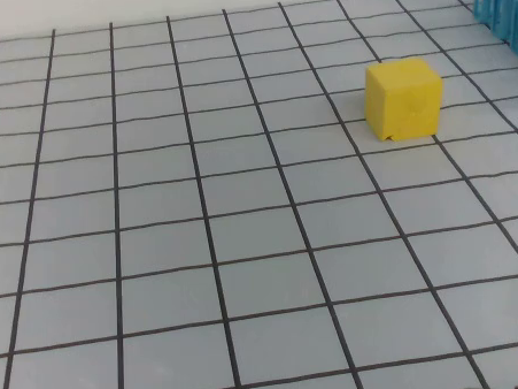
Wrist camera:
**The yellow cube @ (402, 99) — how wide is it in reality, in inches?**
2 in

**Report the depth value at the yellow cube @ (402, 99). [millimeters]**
444 mm

